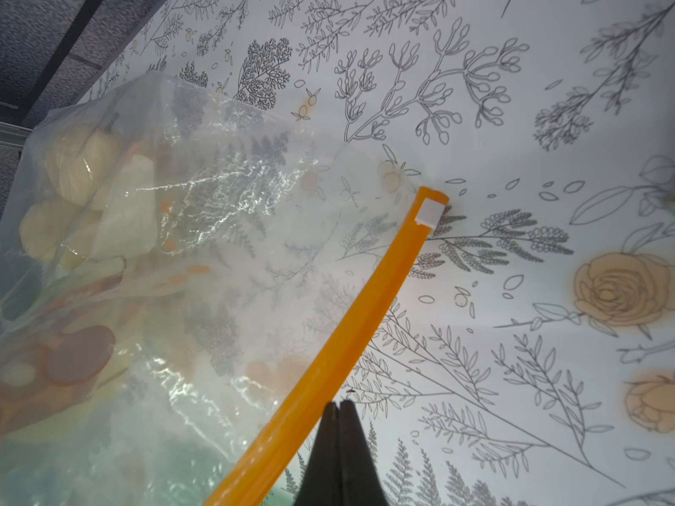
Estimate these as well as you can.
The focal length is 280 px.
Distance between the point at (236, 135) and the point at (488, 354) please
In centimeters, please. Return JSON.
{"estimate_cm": 21.9}

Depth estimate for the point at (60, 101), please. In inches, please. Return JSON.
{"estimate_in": 19.4}

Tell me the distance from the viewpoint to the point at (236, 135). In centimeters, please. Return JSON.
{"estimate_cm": 22.4}

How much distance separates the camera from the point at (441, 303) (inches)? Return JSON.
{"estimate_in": 5.7}

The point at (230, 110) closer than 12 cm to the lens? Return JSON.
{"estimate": false}

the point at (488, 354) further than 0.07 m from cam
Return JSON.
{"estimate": true}

